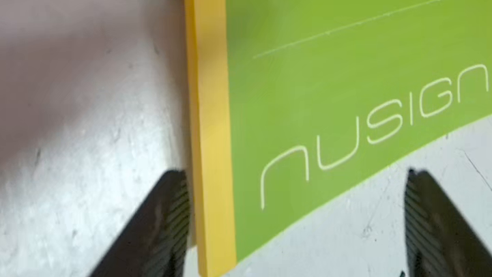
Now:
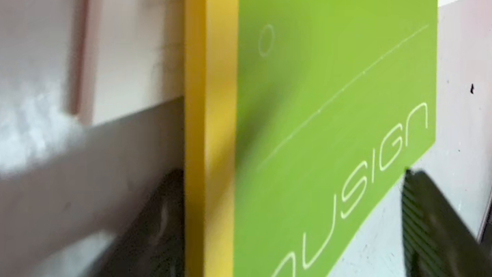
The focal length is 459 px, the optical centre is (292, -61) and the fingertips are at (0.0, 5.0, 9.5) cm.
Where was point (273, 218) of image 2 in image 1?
[276, 107]
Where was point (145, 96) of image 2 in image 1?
out of view
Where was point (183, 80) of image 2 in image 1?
out of view
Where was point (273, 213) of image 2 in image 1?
[275, 103]
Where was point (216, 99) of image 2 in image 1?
out of view
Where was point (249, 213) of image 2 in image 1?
[246, 92]
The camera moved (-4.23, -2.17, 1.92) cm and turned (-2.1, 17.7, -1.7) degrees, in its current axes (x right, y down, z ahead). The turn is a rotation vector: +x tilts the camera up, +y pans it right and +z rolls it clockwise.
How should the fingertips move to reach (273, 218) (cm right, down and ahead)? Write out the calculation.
Match in image 1: (276, 107)
Lens distortion: small
Without the rotation = (276, 107) rotated by (2.1, -17.7, 1.7) degrees = (124, 95)
Disparity in x = 124 - 273 = -149 px
Pixels from centre = 124 - 292 = -168 px
Depth = (focal length · move right - pixels from centre · move ahead) / disparity = (459 · (-4.23) - (-168) · 1.92) / (-149) = (-1941.57 - (-322.56)) / (-149) = -1619.01 / (-149) = 10.9 cm
Right of the camera ≈ -0.5 cm
Down from the camera ≈ 6.2 cm
From the fingertips = (right, down, depth) - fingertips = (-0.5, 6.2, 10.9) - (0.0, 5.0, 9.5) = (-0.5, 1.2, 1.4) cm
Would closing now pinch that exact spot? maybe
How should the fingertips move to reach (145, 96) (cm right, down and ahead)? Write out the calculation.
Match in image 1: out of view, so can't triangulate
Depth ≈ 8.7 cm
Right of the camera ≈ -2.8 cm
Down from the camera ≈ 2.8 cm
From the fingertips = (right, down, depth) - fingertips = (-2.8, 2.8, 8.7) - (0.0, 5.0, 9.5) = (-2.8, -2.2, -0.8) cm
Would closing now pinch that exact spot? no
